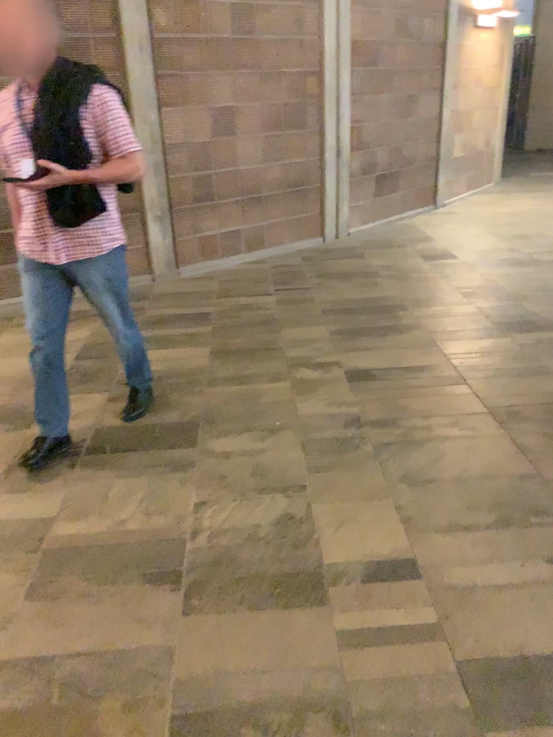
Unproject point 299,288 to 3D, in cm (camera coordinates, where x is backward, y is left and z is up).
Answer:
(-477, -19, 57)

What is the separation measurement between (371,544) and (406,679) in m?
0.53

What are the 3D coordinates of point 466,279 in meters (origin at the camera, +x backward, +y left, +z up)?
(-4.81, -1.50, 0.64)

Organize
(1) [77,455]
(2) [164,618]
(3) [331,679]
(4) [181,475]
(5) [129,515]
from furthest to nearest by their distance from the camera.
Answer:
(1) [77,455]
(4) [181,475]
(5) [129,515]
(2) [164,618]
(3) [331,679]

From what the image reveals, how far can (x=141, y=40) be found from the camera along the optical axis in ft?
14.7

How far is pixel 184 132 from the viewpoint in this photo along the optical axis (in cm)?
495

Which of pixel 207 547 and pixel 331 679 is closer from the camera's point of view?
pixel 331 679

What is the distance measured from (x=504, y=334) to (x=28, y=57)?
2.89 meters

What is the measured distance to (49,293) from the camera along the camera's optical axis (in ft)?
8.30

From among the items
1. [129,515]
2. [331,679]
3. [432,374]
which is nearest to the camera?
[331,679]

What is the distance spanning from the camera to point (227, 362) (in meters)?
3.52

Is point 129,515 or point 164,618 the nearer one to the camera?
point 164,618

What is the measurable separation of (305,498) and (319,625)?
606 millimetres

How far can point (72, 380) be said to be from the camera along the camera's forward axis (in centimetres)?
330

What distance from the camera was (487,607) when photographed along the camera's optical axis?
1.80m

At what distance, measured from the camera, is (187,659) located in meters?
1.68

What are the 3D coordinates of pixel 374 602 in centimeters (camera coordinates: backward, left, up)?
(-184, -30, -73)

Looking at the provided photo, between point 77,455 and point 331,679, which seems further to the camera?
point 77,455

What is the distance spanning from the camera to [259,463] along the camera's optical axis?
2555mm

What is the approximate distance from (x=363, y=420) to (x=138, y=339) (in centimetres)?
111

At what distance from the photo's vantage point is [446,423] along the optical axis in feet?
9.22

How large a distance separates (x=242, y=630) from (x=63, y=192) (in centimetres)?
171

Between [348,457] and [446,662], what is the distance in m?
1.03
